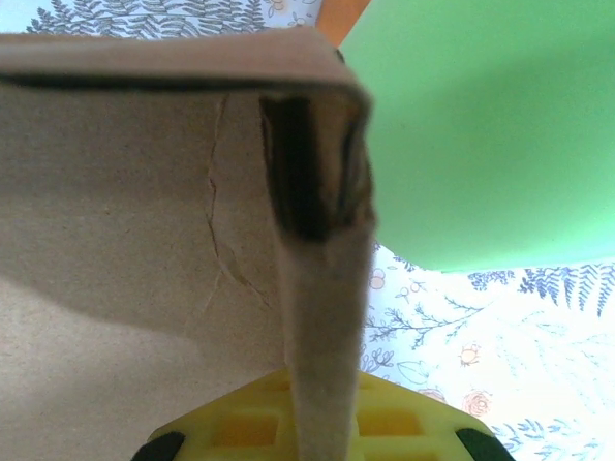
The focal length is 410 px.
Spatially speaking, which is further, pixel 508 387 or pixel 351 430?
pixel 508 387

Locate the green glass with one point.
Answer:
(497, 119)

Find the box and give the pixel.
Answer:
(115, 253)

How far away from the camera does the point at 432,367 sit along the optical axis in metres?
0.293

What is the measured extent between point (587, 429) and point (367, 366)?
0.645ft

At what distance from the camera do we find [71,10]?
26.4 centimetres

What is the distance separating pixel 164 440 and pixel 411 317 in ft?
0.831

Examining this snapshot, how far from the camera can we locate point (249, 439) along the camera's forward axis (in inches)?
2.87

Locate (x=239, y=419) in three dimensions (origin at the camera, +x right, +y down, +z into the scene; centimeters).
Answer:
(-1.2, 3.3, 7.1)

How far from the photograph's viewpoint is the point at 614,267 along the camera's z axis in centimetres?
33.7

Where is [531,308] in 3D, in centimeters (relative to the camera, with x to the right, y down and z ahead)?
(17.9, 6.2, 31.6)

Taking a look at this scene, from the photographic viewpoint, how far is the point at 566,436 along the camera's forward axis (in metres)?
0.312

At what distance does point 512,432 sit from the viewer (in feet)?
0.991

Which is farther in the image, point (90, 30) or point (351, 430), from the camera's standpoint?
point (90, 30)

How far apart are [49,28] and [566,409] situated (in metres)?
0.466

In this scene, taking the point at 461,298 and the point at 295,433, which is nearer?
the point at 295,433

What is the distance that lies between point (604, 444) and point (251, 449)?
15.14 inches

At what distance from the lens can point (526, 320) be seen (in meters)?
0.314

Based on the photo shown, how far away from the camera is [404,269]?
0.295 m
